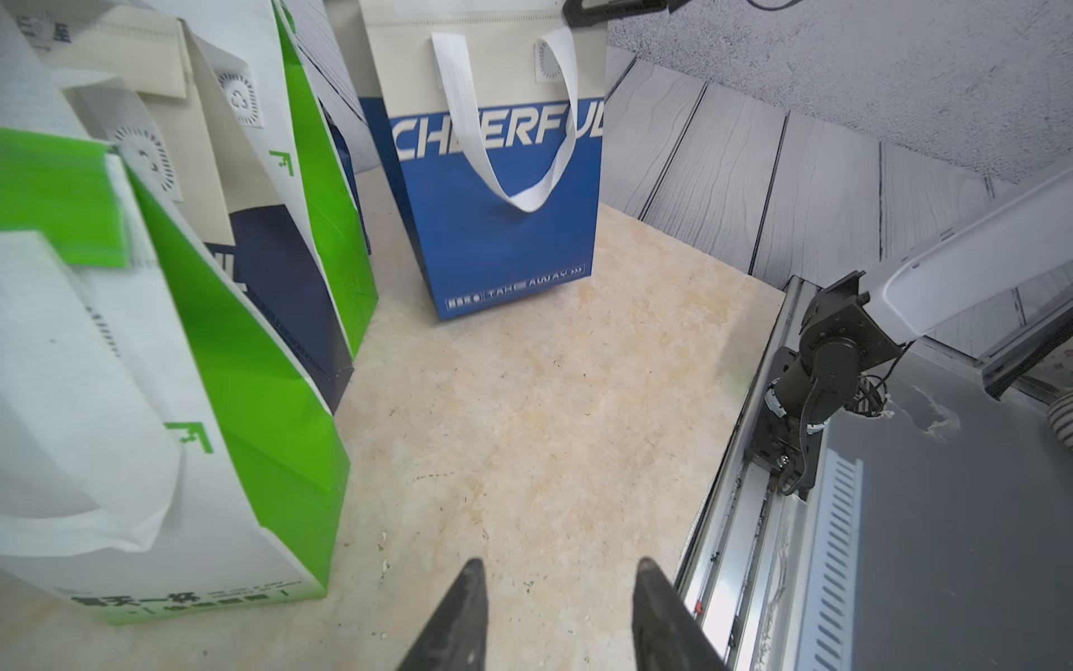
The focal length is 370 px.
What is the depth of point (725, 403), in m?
0.45
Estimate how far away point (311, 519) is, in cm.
23.2
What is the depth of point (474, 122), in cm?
28.7
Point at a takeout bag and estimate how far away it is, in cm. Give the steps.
Pixel: (498, 231)
Edge pixels: (381, 160), (601, 160)
Size in pixels = 601 - 381 = 220 px
True size: about 20.1 cm
Depth = focal length * true size / size in pixels = 370 * 20.1 / 220 = 33.8 cm
